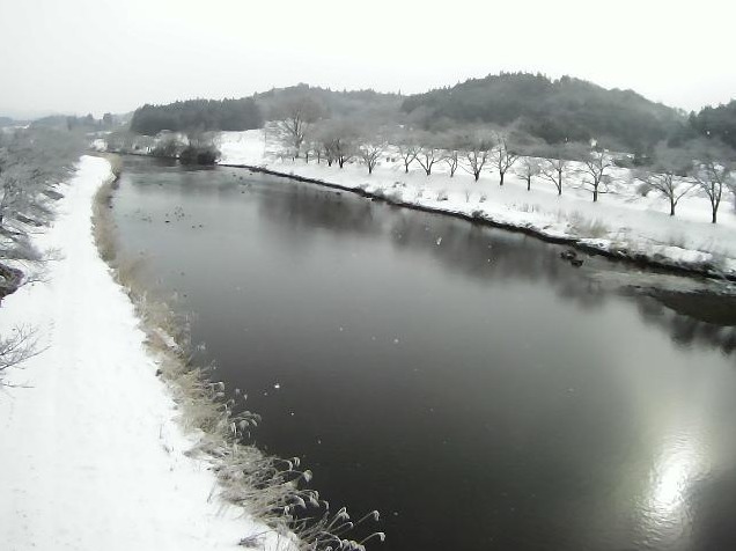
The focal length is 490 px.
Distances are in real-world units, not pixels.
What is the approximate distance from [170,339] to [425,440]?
24.0 feet

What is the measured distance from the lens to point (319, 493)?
862cm

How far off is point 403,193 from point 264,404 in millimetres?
34797

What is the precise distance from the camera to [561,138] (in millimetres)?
56125

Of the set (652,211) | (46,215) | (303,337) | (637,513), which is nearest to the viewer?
(637,513)

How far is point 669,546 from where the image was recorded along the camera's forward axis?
8.12 m

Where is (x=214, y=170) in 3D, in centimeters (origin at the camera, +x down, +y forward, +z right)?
(-1329, 6272, -1946)

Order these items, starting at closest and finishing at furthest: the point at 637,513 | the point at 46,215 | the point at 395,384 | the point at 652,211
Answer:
the point at 637,513 → the point at 395,384 → the point at 46,215 → the point at 652,211

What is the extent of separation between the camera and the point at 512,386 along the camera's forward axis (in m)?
12.6

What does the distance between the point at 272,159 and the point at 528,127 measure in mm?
32910

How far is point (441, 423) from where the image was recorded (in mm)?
10922

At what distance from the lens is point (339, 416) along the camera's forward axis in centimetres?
1075

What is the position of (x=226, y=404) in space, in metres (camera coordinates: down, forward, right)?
(2.72, 10.44, -2.99)

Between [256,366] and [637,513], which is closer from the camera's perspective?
[637,513]

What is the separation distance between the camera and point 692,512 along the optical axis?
893cm

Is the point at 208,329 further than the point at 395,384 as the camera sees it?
Yes

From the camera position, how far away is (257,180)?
179 ft

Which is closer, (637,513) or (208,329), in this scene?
(637,513)

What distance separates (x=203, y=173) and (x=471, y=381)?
53703 mm

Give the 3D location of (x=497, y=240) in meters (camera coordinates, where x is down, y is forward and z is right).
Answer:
(-2.18, 30.50, 7.96)

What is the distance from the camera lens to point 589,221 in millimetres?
32094

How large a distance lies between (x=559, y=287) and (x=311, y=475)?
16.3m

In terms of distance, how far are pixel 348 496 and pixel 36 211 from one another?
21.3 meters
